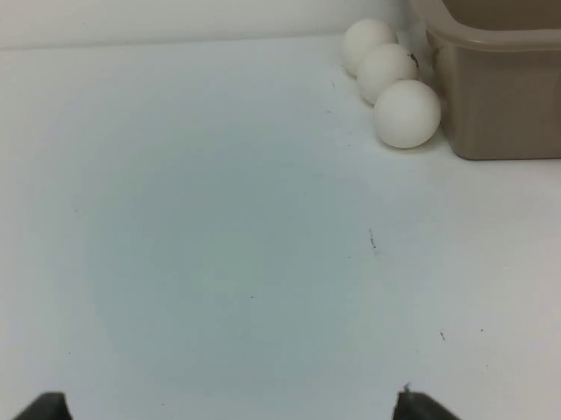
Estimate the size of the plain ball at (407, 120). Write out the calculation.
Actual size ≈ 4.2 cm
Edges: (407, 80), (407, 148)
Apparent size = 148 − 80 = 68 px
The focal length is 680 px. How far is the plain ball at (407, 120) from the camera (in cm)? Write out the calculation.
Distance = focal length × actual size ÷ apparent size = 680 × 4.2 ÷ 68 = 42.0 cm
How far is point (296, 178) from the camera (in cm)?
42.7
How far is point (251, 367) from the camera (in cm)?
31.2
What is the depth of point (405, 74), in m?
0.456
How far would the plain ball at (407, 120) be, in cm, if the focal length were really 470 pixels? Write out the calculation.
Distance = focal length × actual size ÷ apparent size = 470 × 4.2 ÷ 68 = 29.0 cm
